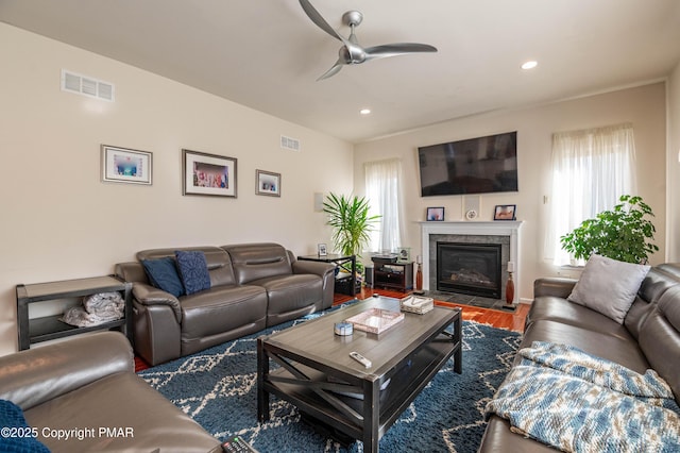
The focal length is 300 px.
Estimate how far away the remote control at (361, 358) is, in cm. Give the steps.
Edge pixels: (350, 352), (371, 367)
Actual size across the view ≈ 12.9 cm
Size in pixels = sqrt((371 - 350)^2 + (367 - 352)^2) = 26 px
Depth = focal length * actual size / size in pixels = 300 * 12.9 / 26 = 148.8 cm
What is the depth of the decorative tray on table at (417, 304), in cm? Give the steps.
Edge pixels: (400, 302), (434, 307)
Actual size across the view ≈ 26.9 cm
Size in pixels = sqrt((434 - 400)^2 + (307 - 302)^2) = 34 px
Depth = focal length * actual size / size in pixels = 300 * 26.9 / 34 = 237.4 cm
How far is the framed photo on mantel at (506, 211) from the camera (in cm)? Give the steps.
Edge pixels: (493, 212), (516, 212)
Actual size across the view ≈ 32.4 cm
Size in pixels = 516 - 493 = 23 px
Depth = focal length * actual size / size in pixels = 300 * 32.4 / 23 = 422.6 cm
